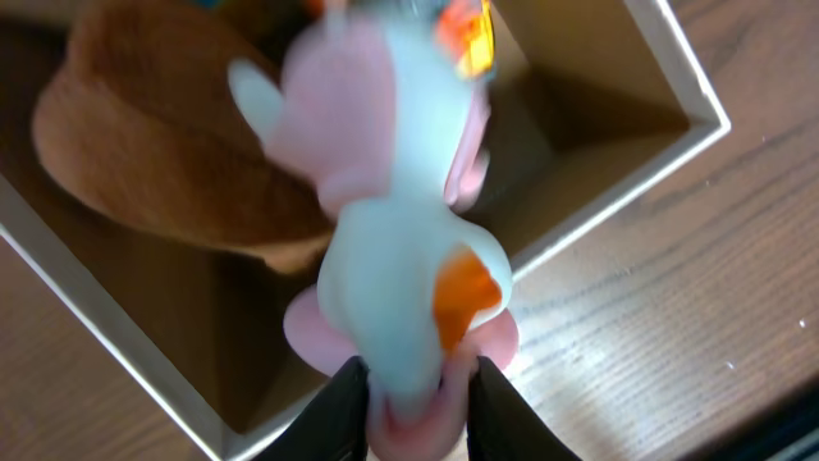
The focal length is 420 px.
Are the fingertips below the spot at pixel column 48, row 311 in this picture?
yes
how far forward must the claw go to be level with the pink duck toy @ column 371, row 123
0.024 m
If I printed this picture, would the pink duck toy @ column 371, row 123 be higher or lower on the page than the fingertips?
higher
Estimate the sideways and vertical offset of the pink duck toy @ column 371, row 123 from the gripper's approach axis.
left 0.008 m / up 0.053 m
